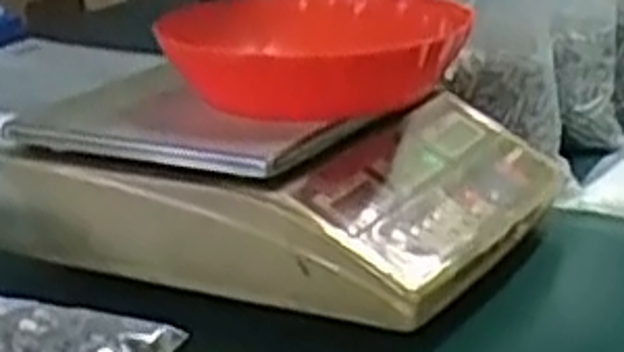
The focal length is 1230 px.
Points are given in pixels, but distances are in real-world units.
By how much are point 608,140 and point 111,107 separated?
17.85 inches

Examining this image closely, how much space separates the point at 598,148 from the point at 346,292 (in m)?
0.425

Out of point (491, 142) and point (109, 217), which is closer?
point (109, 217)

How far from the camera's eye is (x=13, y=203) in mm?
801

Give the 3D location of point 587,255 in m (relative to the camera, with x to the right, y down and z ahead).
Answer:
(0.204, 0.059, 0.910)

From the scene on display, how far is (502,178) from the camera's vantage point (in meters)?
0.851

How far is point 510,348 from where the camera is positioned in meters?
0.867

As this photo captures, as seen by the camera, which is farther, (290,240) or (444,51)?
(444,51)

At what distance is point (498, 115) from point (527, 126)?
31mm

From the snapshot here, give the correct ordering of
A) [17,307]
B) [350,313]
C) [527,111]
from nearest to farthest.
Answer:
1. [17,307]
2. [350,313]
3. [527,111]

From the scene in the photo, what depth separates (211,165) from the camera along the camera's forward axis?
28.77 inches

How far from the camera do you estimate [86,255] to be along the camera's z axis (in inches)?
30.85

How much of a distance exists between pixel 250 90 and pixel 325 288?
15.6cm

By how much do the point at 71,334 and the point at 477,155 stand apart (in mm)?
410

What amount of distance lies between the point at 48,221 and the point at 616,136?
0.506m

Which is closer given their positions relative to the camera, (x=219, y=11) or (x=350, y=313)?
(x=350, y=313)

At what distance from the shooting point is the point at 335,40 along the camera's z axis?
2.885 ft

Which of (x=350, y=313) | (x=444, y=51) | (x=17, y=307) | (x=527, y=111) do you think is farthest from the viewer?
(x=527, y=111)

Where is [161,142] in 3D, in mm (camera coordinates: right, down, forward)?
(-90, -20, 743)

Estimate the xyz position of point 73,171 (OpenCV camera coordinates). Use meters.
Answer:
(-0.150, -0.003, 0.778)

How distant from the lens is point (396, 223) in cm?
74.6

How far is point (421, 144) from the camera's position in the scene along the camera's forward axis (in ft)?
2.757

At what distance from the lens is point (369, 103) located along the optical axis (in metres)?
0.811
